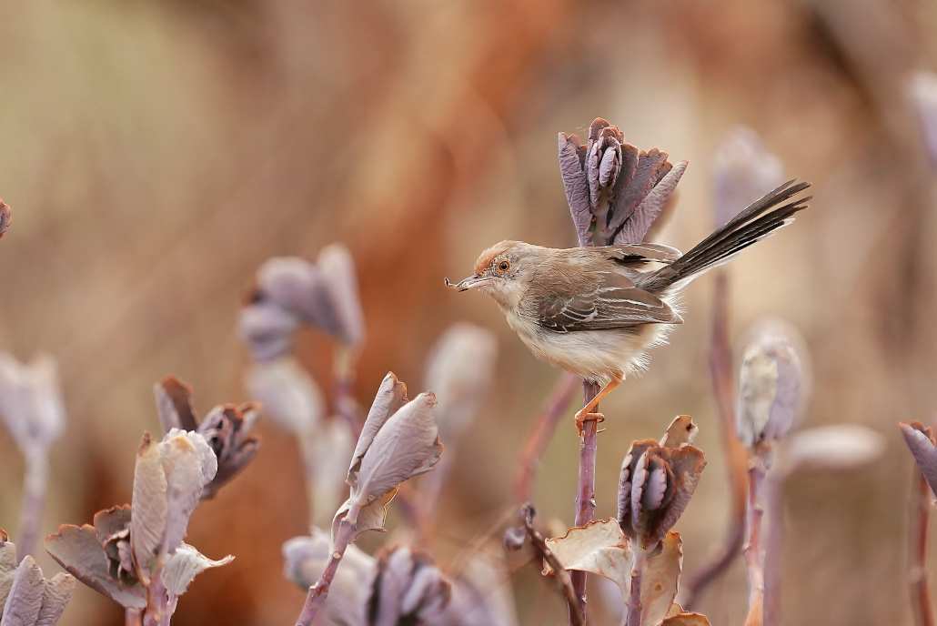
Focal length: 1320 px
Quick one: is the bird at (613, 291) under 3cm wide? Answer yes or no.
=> No.
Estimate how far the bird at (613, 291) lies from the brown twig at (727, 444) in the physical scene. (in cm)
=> 8.6cm.
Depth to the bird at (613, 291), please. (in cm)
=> 46.2cm.
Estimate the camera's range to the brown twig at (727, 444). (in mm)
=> 504mm.
